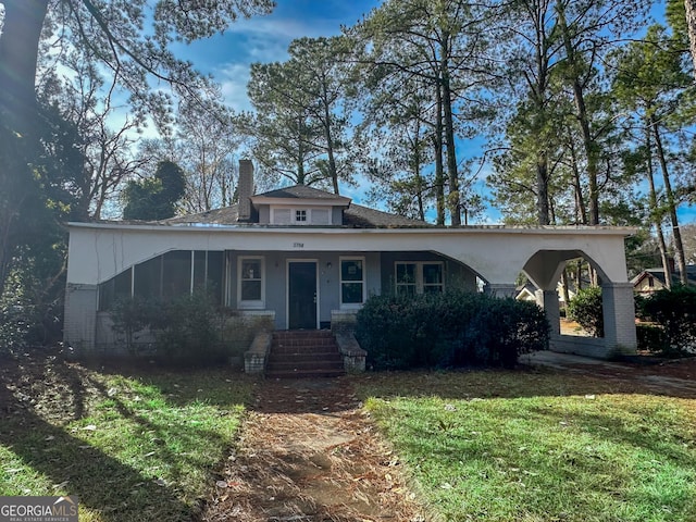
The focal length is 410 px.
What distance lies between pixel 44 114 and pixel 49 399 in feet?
33.3

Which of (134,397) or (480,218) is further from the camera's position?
(480,218)

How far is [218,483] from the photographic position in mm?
3621

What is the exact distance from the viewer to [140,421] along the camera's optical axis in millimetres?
5336

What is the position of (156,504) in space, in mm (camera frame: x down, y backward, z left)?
(1874, -3131, 1480)

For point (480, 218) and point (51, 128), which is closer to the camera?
point (51, 128)

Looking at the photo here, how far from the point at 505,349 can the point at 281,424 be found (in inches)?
242

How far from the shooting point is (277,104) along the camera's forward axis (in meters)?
24.0

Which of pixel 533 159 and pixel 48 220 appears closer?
pixel 48 220

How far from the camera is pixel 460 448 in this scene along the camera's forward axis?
13.9ft

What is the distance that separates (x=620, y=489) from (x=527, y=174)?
16187 millimetres

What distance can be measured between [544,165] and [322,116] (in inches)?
522

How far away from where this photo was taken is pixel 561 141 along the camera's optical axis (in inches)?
619

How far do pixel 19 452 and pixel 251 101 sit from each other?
76.5 feet

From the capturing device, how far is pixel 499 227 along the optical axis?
11.5 meters

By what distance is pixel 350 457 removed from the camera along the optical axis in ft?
14.4

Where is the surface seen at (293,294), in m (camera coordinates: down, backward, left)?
(1.10, -13.44, 1.82)

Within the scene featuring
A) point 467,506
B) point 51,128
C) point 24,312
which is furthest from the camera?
point 51,128

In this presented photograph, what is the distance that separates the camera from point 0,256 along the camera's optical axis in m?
8.54

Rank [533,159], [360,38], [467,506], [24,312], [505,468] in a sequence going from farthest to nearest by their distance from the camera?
[360,38]
[533,159]
[24,312]
[505,468]
[467,506]

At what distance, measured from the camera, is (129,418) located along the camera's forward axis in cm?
550

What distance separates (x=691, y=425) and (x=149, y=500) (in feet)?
20.5

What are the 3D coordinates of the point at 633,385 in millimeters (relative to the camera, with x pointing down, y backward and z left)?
(2461, -8023, -5642)
